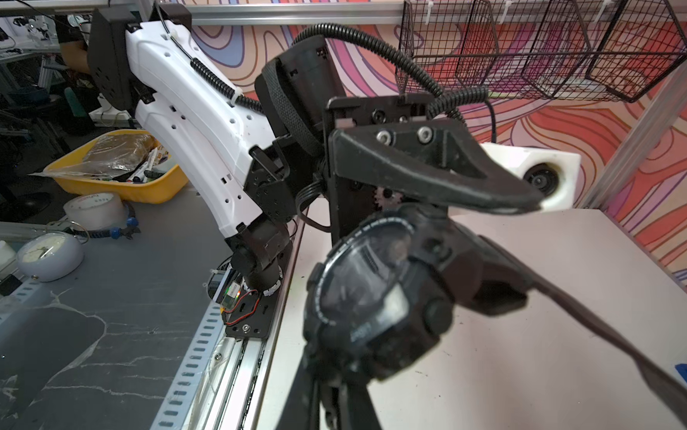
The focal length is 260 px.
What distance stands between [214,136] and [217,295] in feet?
0.99

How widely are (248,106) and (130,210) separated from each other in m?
0.55

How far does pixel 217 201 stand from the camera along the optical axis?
35.1cm

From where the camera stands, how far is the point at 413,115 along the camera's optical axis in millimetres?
156

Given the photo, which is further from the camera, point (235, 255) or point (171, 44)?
point (235, 255)

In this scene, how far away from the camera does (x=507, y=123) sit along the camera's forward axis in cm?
60.4

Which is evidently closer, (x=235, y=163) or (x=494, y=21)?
(x=235, y=163)

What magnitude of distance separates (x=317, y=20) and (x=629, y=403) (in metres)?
0.72

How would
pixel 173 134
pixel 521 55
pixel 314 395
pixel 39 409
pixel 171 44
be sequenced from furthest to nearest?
pixel 521 55 → pixel 39 409 → pixel 173 134 → pixel 171 44 → pixel 314 395

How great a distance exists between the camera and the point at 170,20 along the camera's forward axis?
0.27 m

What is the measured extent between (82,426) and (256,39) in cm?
64.6

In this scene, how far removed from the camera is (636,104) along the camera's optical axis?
558mm

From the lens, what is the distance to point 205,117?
0.26 meters

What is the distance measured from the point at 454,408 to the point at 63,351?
58.2cm

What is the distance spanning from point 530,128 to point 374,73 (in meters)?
0.38

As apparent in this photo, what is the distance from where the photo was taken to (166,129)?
312 mm

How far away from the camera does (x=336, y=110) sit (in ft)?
0.48

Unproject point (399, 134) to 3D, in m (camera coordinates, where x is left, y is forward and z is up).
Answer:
(-0.025, 0.116, 0.033)

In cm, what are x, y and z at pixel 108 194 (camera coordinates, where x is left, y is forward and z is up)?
(54.3, 57.7, 4.5)

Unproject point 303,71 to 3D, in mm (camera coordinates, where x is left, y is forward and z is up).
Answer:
(30, 187, 98)

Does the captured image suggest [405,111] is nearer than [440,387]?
Yes

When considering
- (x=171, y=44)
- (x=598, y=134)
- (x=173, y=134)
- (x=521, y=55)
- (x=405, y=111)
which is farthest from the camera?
(x=598, y=134)

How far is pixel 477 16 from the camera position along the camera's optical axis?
1.517ft
